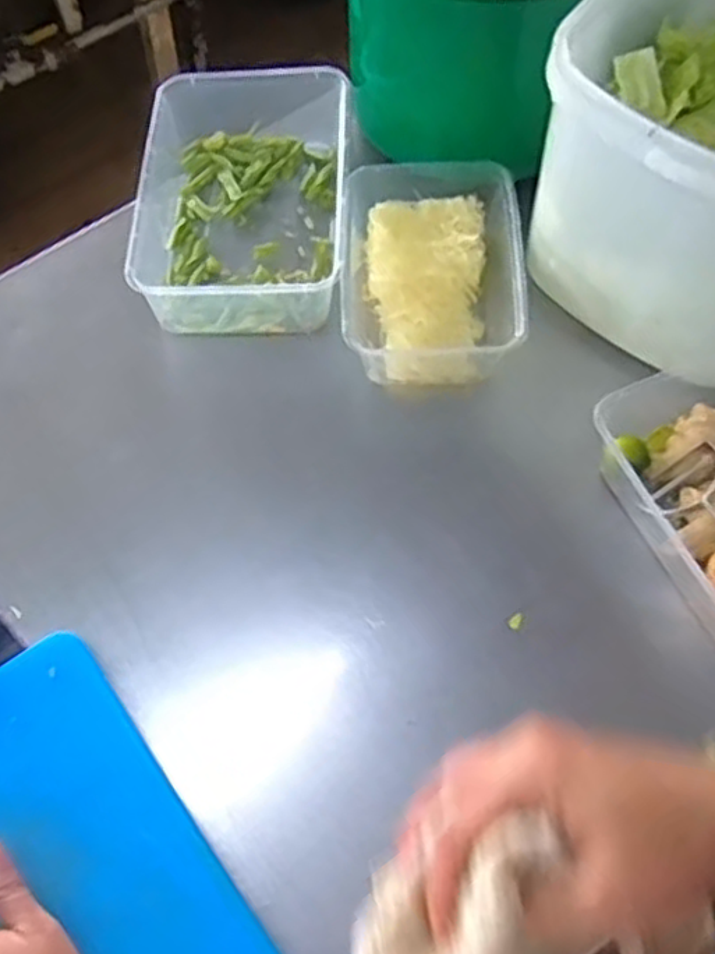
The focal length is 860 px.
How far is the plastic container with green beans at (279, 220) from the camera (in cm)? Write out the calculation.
Opposite edges: (238, 70), (240, 336)
Physical size ≈ 20.4 cm
Size in pixels = √((240 - 238)² + (336 - 70)²) = 266 px
Depth = focal length · physical size / size in pixels = 860 · 20.4 / 266 = 66.0 cm
